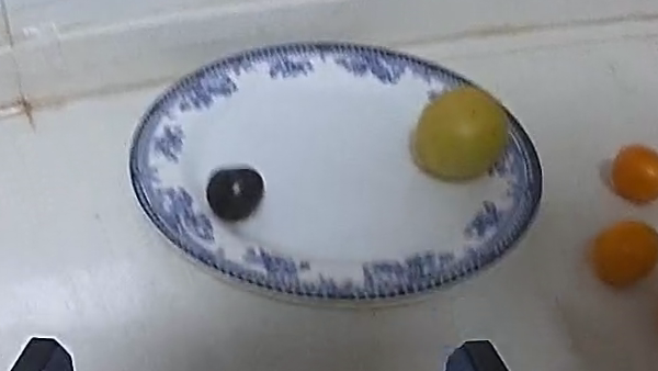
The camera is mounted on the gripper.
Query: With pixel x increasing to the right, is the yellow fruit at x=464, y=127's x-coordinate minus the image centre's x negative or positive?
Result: Positive
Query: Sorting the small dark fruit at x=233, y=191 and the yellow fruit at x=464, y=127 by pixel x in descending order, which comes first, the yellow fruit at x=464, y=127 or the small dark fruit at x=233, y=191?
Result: The yellow fruit
